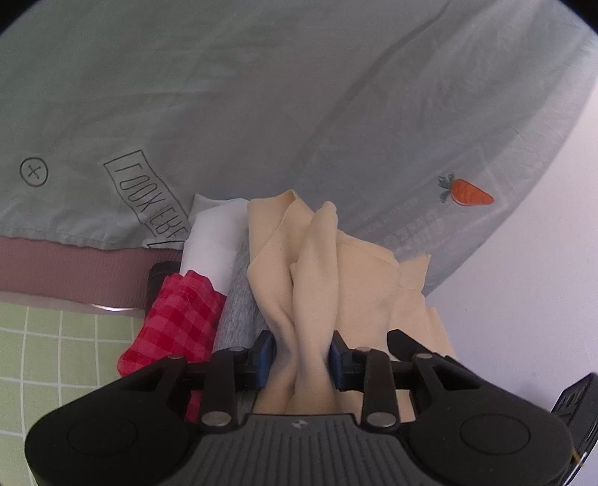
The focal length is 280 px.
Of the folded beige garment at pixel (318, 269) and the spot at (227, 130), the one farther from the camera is the spot at (227, 130).
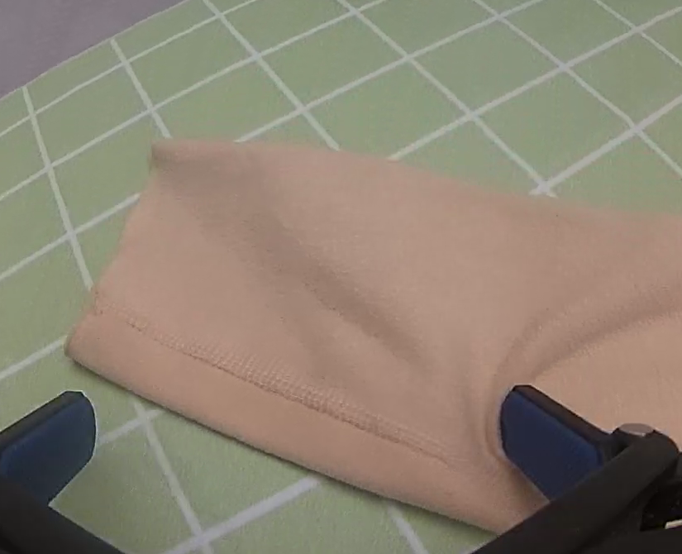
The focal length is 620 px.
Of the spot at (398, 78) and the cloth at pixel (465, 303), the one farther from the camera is the spot at (398, 78).
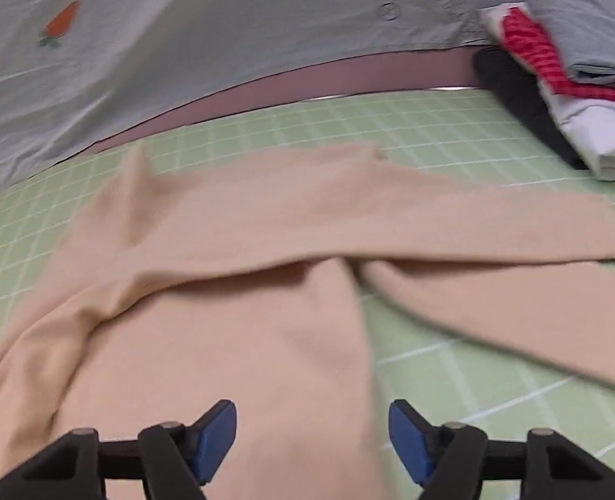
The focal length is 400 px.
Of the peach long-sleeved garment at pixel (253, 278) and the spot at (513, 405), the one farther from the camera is the peach long-sleeved garment at pixel (253, 278).
